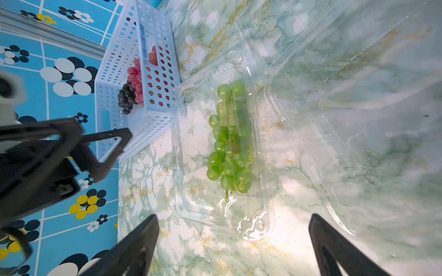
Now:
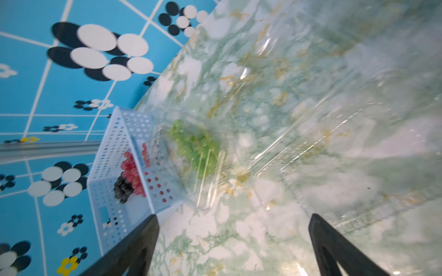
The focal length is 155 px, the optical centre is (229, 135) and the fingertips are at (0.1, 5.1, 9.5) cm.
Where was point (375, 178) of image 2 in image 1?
out of view
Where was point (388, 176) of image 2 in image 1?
out of view
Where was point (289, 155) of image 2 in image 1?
[320, 67]
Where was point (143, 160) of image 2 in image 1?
[148, 62]
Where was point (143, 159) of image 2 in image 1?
[149, 61]
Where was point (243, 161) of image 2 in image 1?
[258, 74]
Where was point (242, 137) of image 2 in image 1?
[264, 44]
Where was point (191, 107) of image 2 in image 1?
[213, 9]
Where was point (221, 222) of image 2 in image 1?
[213, 143]
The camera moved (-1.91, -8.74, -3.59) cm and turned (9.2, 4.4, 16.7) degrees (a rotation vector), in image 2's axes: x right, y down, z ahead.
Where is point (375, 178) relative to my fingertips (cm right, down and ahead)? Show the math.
In image 1: out of view, so can't triangulate
Depth by eye ≈ 16.4 cm
Right of the camera ≈ 15.5 cm
Down from the camera ≈ 4.3 cm
Offset = (right, down, depth) − fingertips = (15.5, 4.3, 16.4) − (0.1, 5.1, 9.5) = (15.4, -0.8, 6.9) cm
Between the fingers? no
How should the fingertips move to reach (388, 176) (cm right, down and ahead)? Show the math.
In image 1: out of view, so can't triangulate
Depth by eye ≈ 15.9 cm
Right of the camera = (x − centre x) × depth / focal length = (388 − 229) × 15.9 / 155 = 16.3 cm
Down from the camera = (y − centre y) × depth / focal length = (176 − 135) × 15.9 / 155 = 4.2 cm
Offset = (right, down, depth) − fingertips = (16.3, 4.2, 15.9) − (0.1, 5.1, 9.5) = (16.2, -0.9, 6.4) cm
Between the fingers? no
